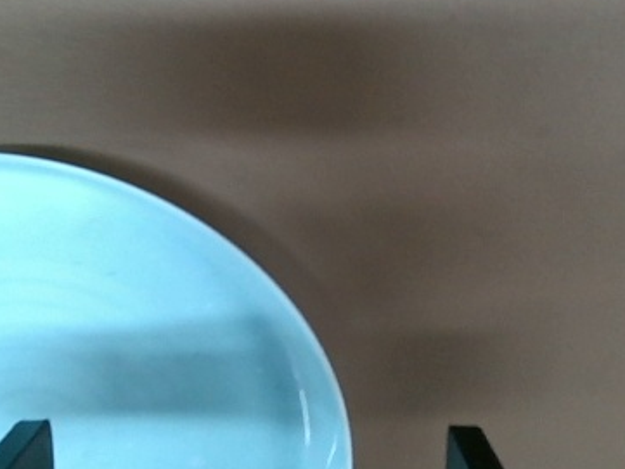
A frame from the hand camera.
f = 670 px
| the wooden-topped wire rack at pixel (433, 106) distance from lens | Wooden-topped wire rack not visible |
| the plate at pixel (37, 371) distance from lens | 20 cm |
